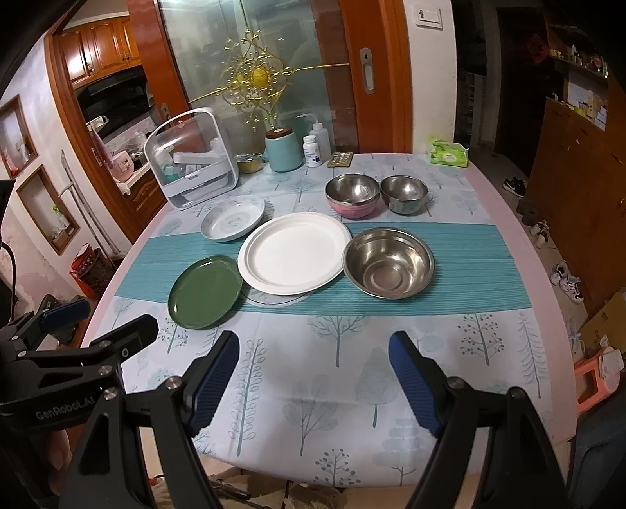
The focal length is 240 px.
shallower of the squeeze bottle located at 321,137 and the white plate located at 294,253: white plate
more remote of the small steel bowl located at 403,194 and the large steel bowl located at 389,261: small steel bowl
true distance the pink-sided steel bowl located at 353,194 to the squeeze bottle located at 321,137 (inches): 12.0
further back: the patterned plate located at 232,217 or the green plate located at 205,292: patterned plate
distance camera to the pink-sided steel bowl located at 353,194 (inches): 20.4
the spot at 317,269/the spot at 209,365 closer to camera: spot at 209,365
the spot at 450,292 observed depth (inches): 14.2
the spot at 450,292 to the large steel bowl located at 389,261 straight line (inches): 4.9
